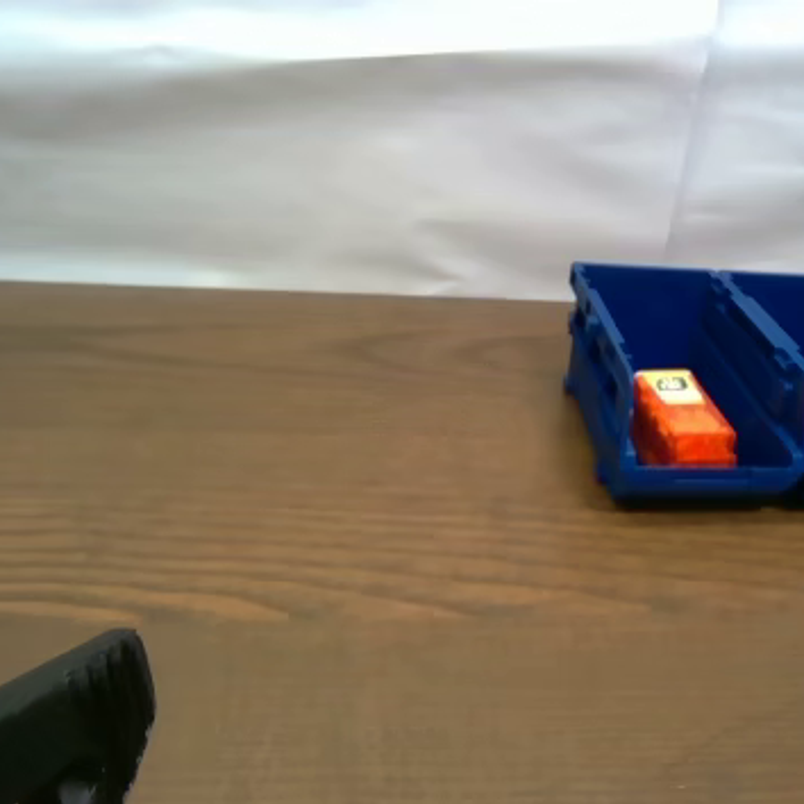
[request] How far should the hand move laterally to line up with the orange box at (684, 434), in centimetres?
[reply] 8.4 centimetres right
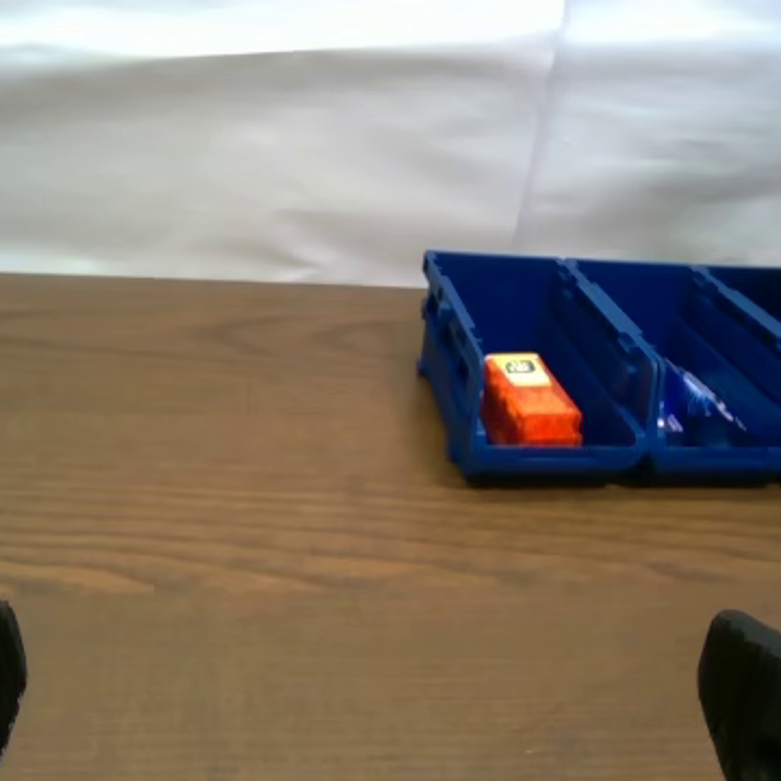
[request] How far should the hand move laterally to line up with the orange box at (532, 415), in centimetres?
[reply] 8.4 centimetres right
